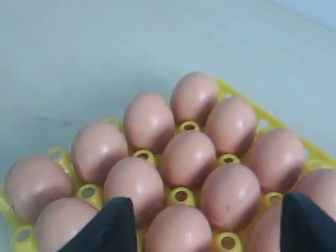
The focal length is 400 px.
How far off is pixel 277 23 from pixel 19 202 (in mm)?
396

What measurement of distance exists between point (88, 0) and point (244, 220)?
0.551 meters

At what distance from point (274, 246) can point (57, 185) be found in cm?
23.0

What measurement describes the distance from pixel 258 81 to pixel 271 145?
17.3cm

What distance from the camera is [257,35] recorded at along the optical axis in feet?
1.680

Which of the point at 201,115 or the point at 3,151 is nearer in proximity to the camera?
the point at 201,115

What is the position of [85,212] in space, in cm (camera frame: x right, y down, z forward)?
(-5.3, 5.5, 26.6)

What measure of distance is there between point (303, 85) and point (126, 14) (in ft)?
0.869

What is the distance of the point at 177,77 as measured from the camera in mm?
461

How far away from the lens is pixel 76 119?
42.3 cm

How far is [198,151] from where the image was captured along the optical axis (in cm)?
29.2

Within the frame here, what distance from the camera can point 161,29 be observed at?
531mm

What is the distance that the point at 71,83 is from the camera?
1.513ft

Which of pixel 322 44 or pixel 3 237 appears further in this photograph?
pixel 322 44

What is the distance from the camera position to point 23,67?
486 millimetres

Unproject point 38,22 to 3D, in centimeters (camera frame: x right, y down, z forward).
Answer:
(-17.2, -13.9, 55.3)

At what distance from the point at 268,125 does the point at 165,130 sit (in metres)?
0.100

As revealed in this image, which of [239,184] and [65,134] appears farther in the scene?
[65,134]

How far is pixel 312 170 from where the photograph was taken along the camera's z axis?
0.909 ft

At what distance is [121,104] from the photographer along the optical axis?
43.4 centimetres

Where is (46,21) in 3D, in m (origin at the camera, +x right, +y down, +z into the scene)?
(-0.162, -0.141, 0.554)

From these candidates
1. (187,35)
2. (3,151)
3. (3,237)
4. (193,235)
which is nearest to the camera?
(193,235)

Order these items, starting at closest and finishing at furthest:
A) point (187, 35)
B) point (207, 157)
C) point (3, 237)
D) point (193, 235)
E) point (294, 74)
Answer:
point (193, 235) < point (207, 157) < point (3, 237) < point (294, 74) < point (187, 35)
